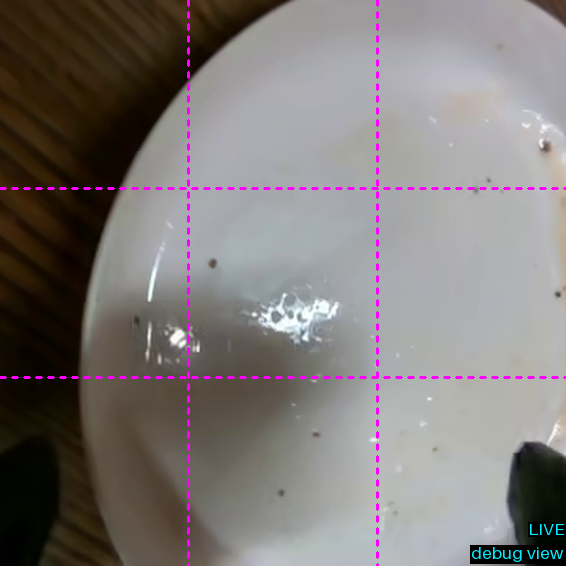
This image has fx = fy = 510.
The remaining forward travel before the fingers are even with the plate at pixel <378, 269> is 58 millimetres.
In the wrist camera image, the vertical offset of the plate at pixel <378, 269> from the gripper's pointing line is 14 millimetres up.
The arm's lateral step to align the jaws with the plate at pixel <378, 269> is 26 millimetres to the right.
